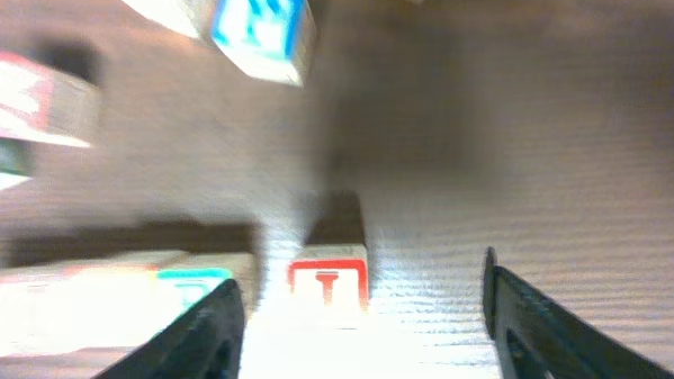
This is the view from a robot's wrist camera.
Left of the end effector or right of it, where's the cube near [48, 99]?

Left

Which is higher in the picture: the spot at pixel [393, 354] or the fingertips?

The fingertips

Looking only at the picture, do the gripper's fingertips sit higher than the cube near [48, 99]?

No

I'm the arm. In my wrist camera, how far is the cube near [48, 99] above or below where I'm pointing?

Up 3.8 cm

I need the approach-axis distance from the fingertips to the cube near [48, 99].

7.3 cm

